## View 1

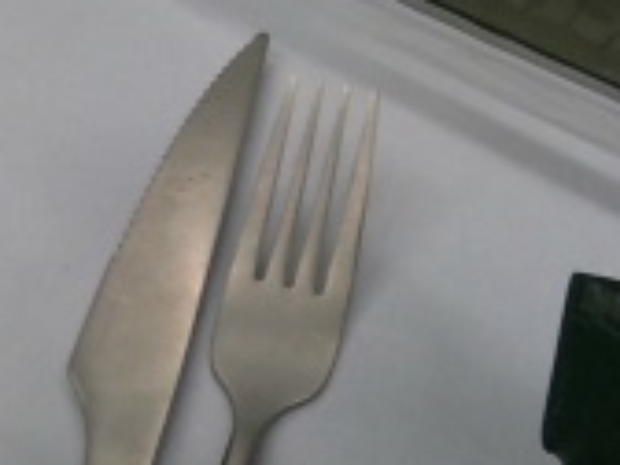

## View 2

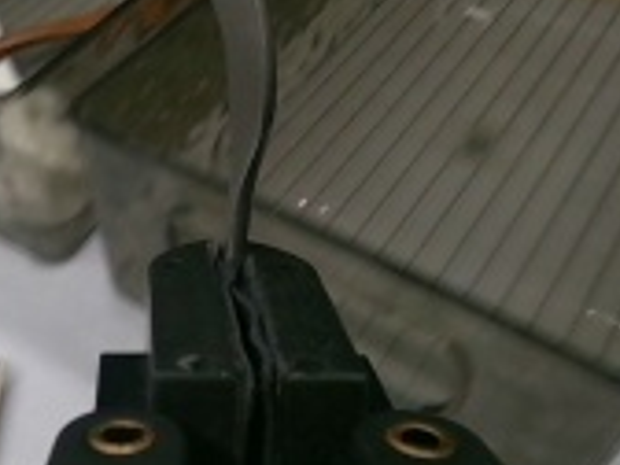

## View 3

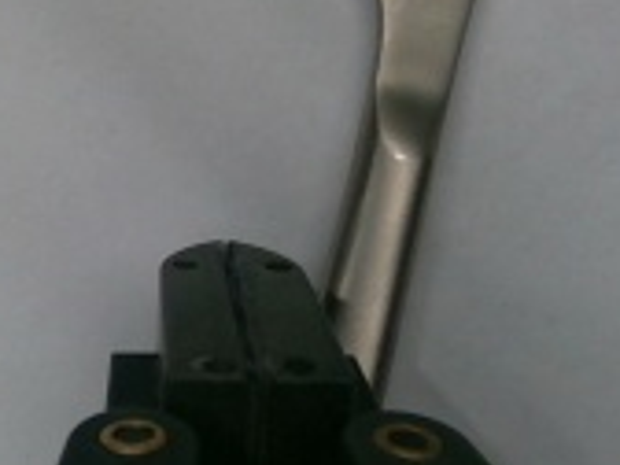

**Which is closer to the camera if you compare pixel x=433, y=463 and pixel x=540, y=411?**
Pixel x=433, y=463.

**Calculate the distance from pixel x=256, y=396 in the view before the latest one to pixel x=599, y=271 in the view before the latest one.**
0.221 m.

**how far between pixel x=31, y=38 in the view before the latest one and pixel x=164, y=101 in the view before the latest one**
0.132 m.

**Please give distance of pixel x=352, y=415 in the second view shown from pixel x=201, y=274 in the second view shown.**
0.027 m.

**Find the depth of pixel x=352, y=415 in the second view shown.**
0.075 m.

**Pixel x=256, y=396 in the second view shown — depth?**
0.079 m.

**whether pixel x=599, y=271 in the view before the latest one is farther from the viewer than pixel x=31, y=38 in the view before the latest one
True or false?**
False.

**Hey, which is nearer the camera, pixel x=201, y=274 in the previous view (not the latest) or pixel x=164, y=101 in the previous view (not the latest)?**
Pixel x=201, y=274 in the previous view (not the latest).

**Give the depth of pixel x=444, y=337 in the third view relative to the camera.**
0.115 m.

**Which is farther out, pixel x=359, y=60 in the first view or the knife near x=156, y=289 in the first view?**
Pixel x=359, y=60 in the first view.

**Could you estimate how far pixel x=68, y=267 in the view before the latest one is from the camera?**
0.271 m.

